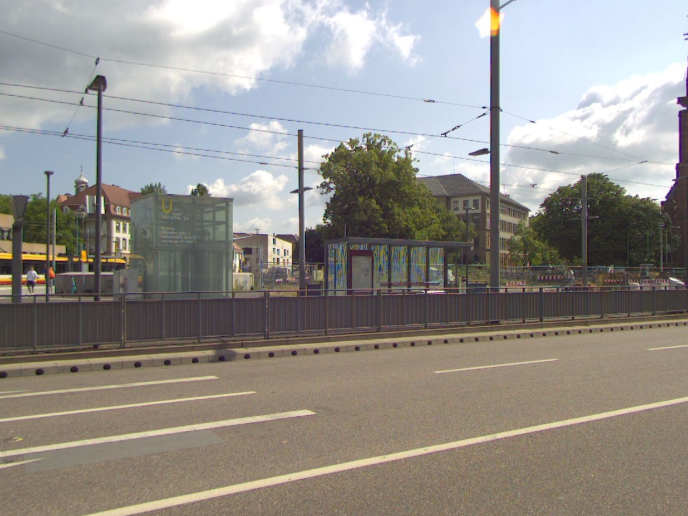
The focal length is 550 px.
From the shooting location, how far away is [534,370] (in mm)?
8433

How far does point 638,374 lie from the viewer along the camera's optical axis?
811cm

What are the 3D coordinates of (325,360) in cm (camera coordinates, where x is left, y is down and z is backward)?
(32, 170, -936)

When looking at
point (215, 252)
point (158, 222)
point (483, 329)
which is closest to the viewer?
point (483, 329)

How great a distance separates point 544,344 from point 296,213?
13774 mm

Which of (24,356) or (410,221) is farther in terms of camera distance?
(410,221)

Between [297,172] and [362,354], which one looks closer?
[362,354]

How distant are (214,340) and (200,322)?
16.6 inches

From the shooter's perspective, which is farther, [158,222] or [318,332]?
[158,222]

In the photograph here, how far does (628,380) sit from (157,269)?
16.8 metres

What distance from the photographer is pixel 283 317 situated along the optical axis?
37.1ft

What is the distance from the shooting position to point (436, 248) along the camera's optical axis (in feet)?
93.9

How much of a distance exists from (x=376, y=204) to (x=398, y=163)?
8881mm

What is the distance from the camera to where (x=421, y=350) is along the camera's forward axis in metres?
11.0

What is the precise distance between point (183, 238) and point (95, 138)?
1202 cm

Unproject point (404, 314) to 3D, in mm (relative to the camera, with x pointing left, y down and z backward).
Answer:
(-1431, 1289, -13171)

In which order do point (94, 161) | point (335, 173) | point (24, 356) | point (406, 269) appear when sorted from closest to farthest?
point (24, 356) < point (94, 161) < point (406, 269) < point (335, 173)

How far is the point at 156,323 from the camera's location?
32.2 ft

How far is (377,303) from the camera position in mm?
12639

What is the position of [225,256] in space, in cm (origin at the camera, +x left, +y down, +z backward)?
(489, -7, -2225)

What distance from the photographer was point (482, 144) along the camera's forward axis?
15.4m

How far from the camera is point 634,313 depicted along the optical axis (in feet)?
60.2

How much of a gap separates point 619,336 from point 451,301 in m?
3.94
